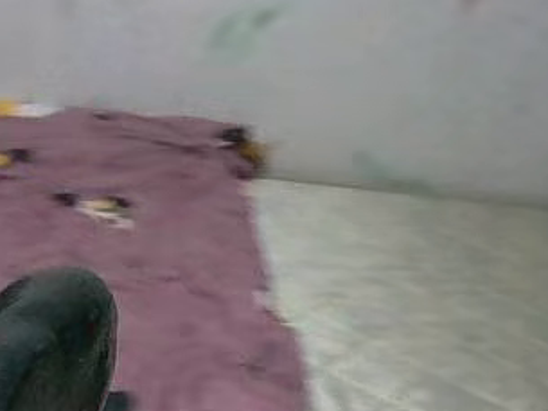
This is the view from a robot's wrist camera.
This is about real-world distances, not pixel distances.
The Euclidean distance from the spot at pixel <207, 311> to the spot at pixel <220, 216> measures 29.4 centimetres.
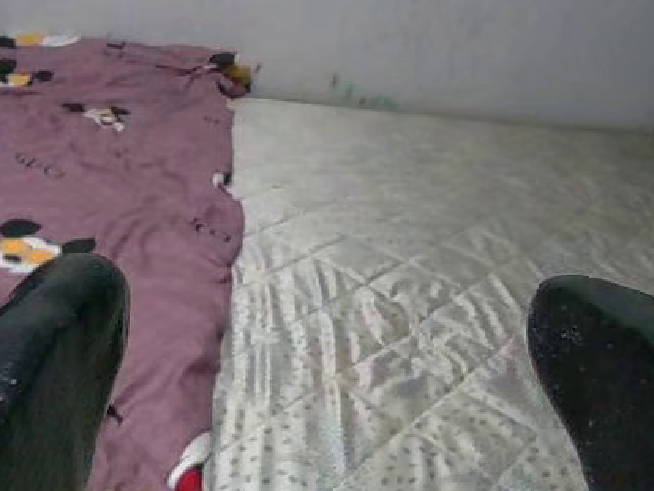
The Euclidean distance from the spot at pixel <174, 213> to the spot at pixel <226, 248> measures 10.5 centimetres.
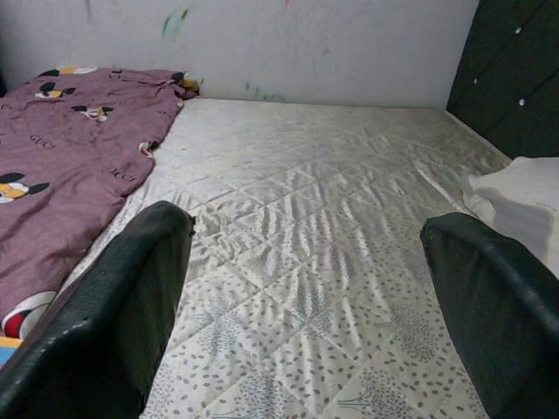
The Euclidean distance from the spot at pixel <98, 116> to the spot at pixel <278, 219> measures 74.6 centimetres.
